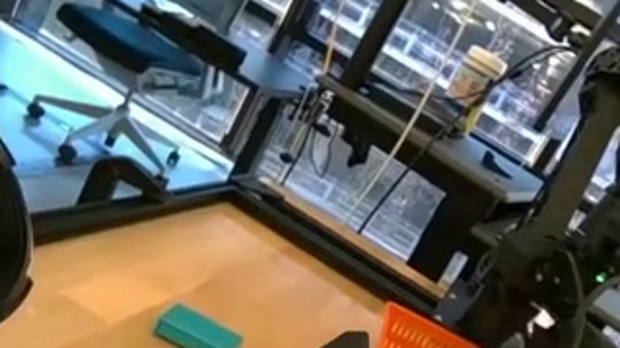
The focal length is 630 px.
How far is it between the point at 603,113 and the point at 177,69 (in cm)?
242.4

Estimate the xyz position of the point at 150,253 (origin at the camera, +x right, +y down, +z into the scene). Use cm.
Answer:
(-15.0, 7.9, 64.5)

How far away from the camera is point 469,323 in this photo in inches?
28.86

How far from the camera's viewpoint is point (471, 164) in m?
1.247

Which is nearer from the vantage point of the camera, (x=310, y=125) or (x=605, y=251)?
(x=605, y=251)

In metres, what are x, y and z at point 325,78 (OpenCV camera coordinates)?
(0.038, -0.195, 1.356)

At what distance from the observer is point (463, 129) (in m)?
1.498

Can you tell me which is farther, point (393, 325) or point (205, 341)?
point (393, 325)

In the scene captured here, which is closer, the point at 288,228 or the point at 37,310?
the point at 37,310

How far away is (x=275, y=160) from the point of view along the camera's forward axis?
2.622 meters

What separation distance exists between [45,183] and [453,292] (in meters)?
2.198

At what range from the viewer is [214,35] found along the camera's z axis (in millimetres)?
2196

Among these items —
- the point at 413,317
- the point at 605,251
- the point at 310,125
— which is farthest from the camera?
the point at 310,125

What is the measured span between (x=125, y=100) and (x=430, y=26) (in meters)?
1.581

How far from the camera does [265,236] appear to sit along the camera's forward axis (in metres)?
0.819

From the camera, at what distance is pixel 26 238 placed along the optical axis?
0.987 feet

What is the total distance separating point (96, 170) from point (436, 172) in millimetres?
666

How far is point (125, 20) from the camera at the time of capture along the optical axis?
9.915ft

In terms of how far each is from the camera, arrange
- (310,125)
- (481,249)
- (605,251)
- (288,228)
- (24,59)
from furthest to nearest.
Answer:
1. (24,59)
2. (310,125)
3. (481,249)
4. (288,228)
5. (605,251)

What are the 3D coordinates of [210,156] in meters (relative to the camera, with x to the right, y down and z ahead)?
(-0.519, -0.084, 3.651)

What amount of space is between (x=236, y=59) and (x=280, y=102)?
0.329 metres

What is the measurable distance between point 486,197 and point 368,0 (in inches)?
102.66

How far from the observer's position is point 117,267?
1.948ft
